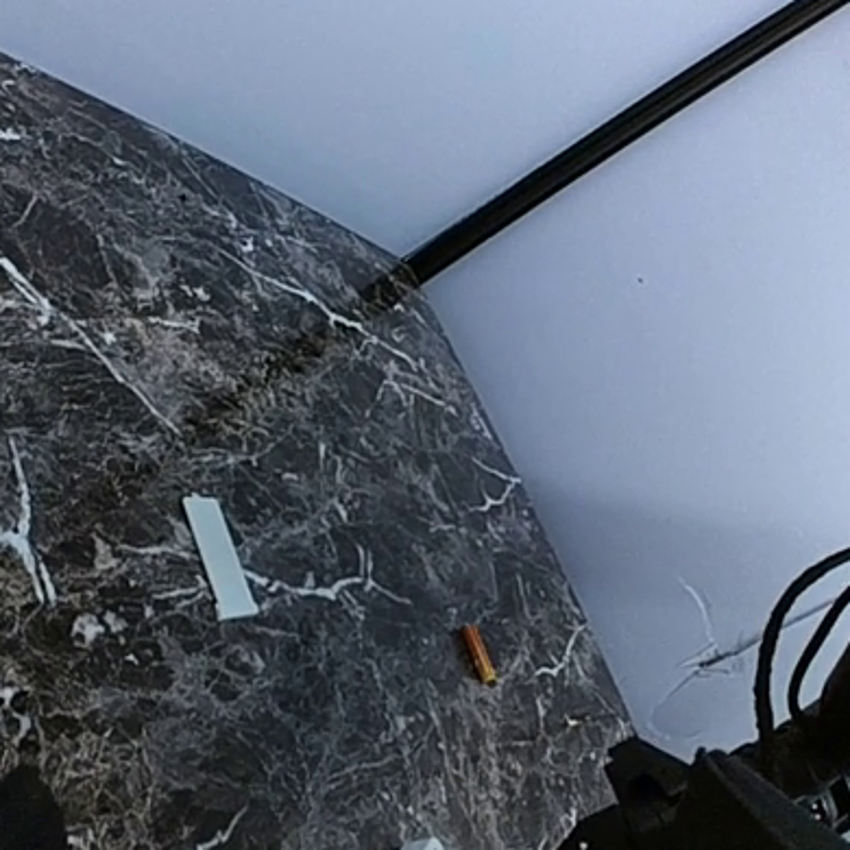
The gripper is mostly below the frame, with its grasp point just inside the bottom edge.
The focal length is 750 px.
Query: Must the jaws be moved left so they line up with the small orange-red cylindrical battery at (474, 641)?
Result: no
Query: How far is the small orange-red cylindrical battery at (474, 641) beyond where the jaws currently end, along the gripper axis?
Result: I'd say 33.5 cm.
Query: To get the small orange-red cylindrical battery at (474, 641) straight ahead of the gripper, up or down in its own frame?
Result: It's down.
